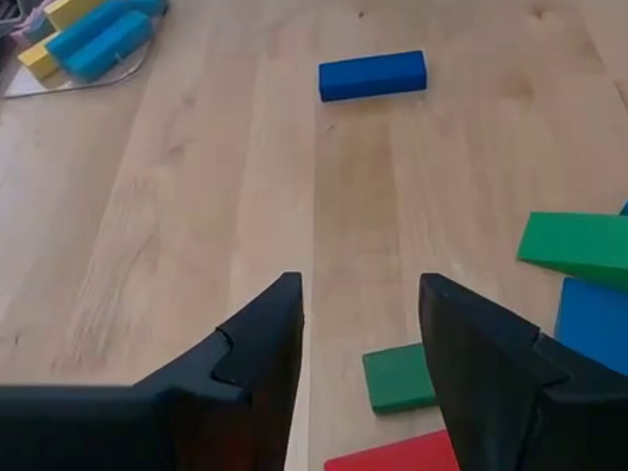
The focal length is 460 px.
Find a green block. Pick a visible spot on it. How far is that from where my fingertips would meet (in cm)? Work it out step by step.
Where the fingertips would meet: at (361, 300), depth: about 11.0 cm
Green block: at (615, 251), depth: about 20.3 cm
Forward = object depth - fingertip depth = 20.3 - 11.0 = 9.3 cm
Right of the fingertips: about 12.2 cm
Down from the fingertips: about -0.5 cm
Distance = sqrt(forward^2 + right^2 + down^2) = sqrt(9.3^2 + 12.2^2 + (-0.5)^2) = 15.3 cm
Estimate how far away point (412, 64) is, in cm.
30.2
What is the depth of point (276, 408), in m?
0.08
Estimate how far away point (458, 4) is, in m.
0.35
